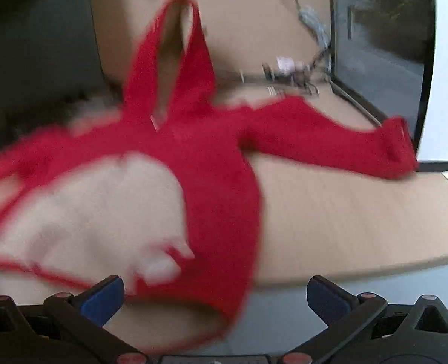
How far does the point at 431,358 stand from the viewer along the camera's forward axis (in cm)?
4.3

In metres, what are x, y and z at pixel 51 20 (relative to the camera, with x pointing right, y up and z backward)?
(-0.370, 0.375, -0.459)

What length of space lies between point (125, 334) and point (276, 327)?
136mm

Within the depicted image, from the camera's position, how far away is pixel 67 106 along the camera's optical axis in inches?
23.90

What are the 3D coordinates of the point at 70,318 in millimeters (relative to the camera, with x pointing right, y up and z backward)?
(-43, -38, -63)

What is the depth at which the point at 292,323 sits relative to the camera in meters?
0.227

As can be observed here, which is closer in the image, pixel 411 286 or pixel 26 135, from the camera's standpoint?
pixel 411 286

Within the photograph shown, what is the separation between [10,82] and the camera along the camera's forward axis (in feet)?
1.508

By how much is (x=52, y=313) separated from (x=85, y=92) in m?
0.661

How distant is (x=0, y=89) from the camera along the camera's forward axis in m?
0.456

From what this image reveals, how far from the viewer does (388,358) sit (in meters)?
0.046

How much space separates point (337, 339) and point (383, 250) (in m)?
0.299

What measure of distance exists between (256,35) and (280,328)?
656 mm

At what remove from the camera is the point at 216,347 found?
0.203 m

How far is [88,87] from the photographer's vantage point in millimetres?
596

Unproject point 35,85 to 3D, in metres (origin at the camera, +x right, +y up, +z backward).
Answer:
(-0.421, 0.234, -0.504)

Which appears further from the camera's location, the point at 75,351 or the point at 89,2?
the point at 89,2

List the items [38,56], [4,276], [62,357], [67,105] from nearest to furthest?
[62,357] → [4,276] → [38,56] → [67,105]

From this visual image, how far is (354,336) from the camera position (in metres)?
0.058

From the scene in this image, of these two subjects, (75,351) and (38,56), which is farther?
(38,56)

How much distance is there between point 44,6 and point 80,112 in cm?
29.0

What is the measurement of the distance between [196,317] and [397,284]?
238mm

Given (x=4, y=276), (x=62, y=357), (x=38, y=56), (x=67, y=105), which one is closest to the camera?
(x=62, y=357)
